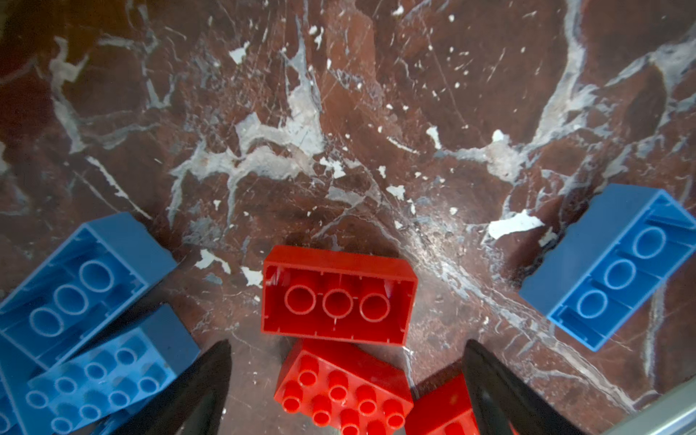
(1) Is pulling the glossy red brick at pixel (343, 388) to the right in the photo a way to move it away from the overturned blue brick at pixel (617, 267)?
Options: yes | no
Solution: no
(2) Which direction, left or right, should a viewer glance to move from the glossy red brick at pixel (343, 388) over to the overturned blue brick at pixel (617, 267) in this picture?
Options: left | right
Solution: right
